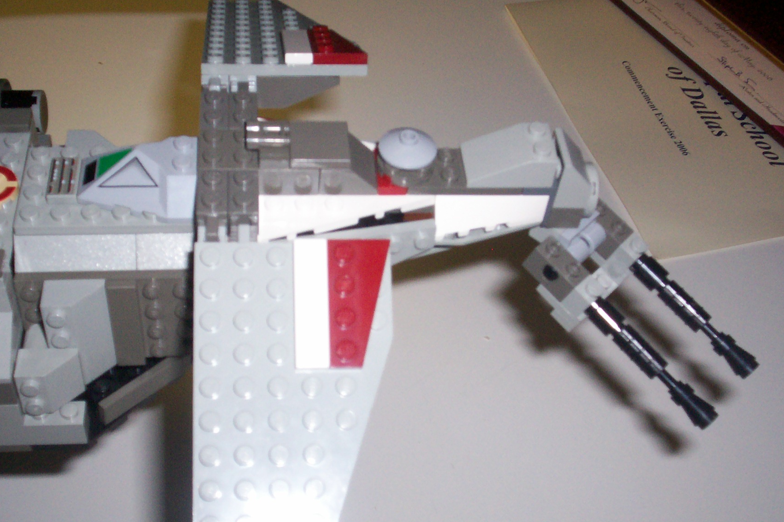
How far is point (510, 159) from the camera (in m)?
0.298
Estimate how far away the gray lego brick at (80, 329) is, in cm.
30.5
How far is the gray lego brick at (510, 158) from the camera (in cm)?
30.4
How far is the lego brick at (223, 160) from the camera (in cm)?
29.5
